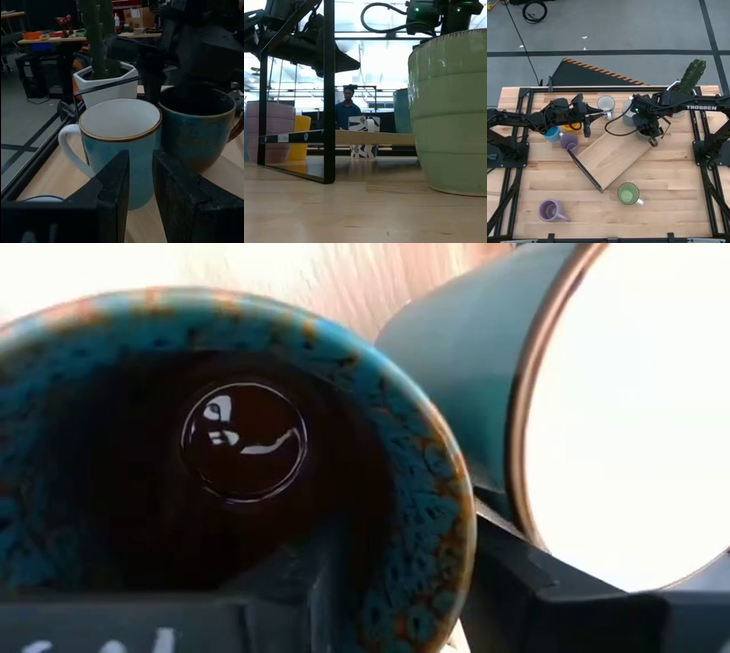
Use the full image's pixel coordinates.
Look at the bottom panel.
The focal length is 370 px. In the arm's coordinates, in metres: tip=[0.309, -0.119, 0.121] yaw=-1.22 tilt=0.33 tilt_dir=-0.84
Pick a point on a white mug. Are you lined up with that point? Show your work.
White mug: at (639, 414)
Where the gripper would land: (398, 513)
Offset right in the picture ≈ 0.051 m
Offset up in the picture ≈ 0.031 m
Picture right, in the arm's axes = (cos(yaw), sin(yaw)) = (cos(-1.22), sin(-1.22)) = (0.344, -0.939)
Picture up, in the arm's axes = (-sin(yaw), cos(yaw)) = (0.939, 0.344)
Move = offset right * picture right + offset up * picture up = 0.051 * (0.344, -0.939) + 0.031 * (0.939, 0.344) = (0.047, -0.037) m
New position = tip + move = (0.309, -0.119) + (0.047, -0.037) = (0.356, -0.156) m
Length of the move = sqrt(0.047^2 + (-0.037)^2) = 0.060 m
Lined up (within 0.02 m)? 0.060 >= 0.02, so no
